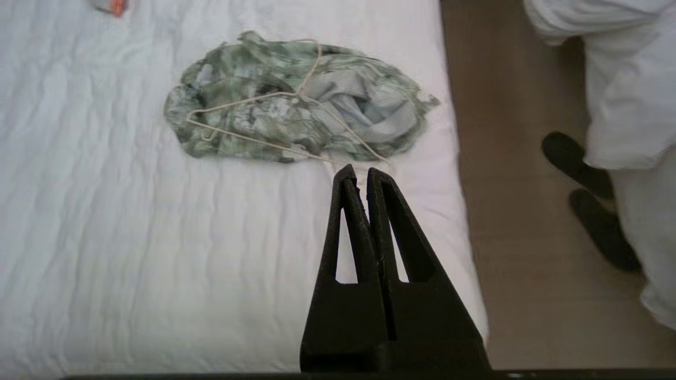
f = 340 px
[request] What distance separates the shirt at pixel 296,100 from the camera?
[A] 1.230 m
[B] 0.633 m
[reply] B
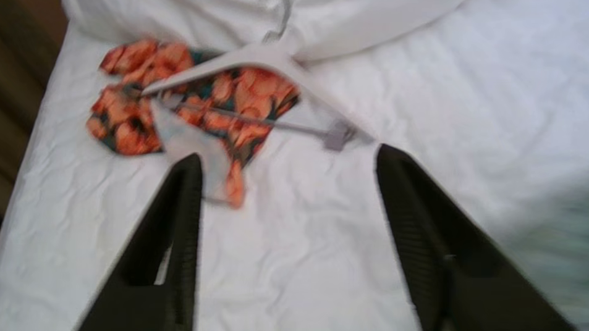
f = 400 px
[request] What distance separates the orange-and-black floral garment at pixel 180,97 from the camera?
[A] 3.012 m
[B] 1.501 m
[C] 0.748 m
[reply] C
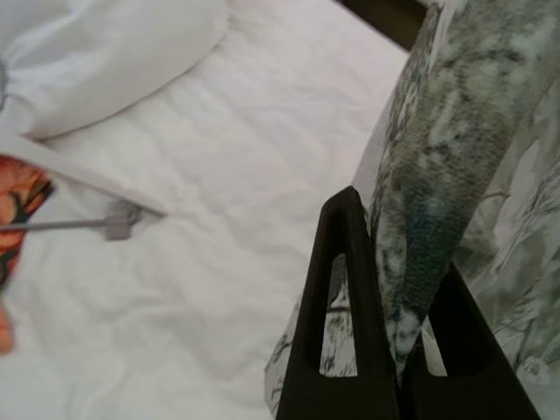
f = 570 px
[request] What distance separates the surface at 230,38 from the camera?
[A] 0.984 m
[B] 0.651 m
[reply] A
